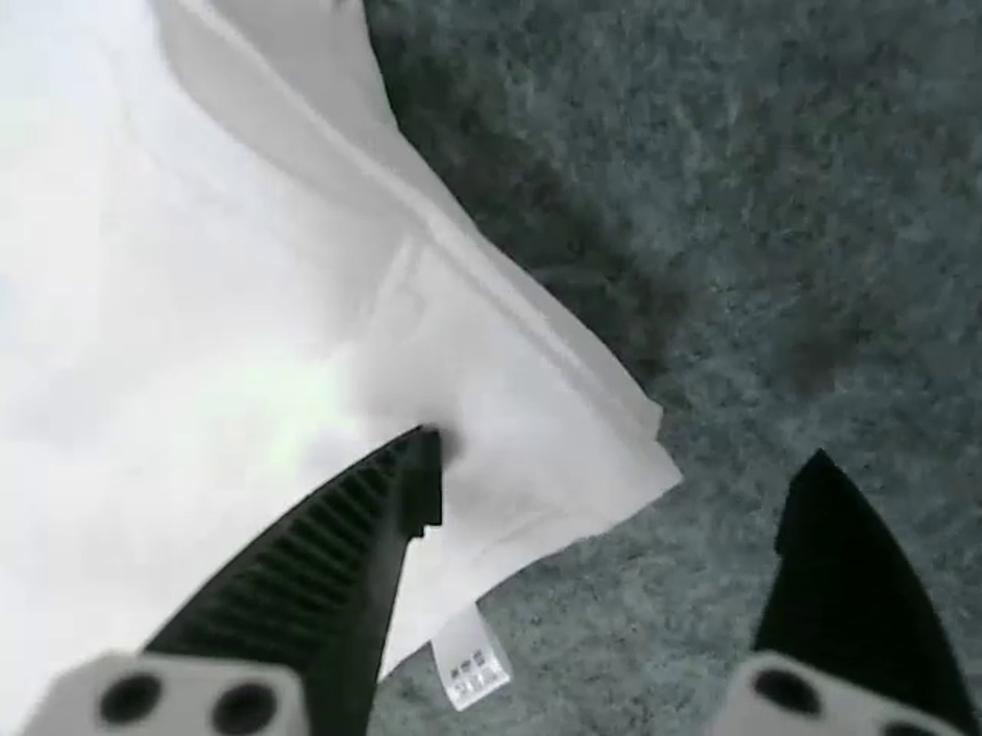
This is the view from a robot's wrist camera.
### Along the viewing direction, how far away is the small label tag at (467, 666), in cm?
About 14.7 centimeters.

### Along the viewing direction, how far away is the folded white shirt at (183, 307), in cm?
About 12.9 centimeters.

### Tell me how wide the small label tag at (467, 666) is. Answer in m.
About 0.014 meters.

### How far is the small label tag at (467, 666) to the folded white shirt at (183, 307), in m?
About 0.092 meters.

